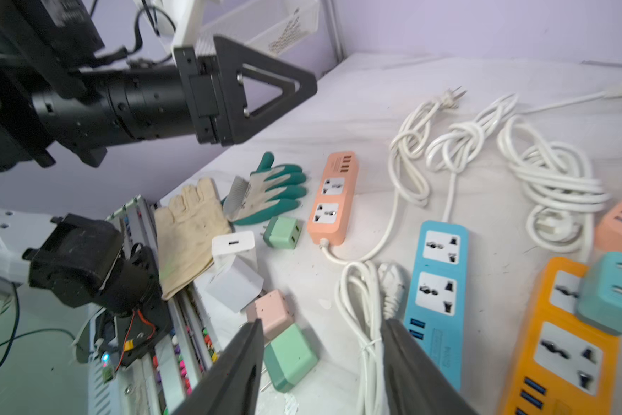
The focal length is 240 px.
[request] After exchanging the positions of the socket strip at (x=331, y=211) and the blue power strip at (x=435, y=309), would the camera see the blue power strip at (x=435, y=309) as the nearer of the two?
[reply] No
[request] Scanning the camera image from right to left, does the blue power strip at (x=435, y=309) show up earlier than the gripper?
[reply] Yes
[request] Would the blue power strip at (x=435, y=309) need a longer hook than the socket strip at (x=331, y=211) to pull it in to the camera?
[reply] No
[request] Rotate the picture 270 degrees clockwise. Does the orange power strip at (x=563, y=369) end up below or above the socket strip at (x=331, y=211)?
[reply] Above
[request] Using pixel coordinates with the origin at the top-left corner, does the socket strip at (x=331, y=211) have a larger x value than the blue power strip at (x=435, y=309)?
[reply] No
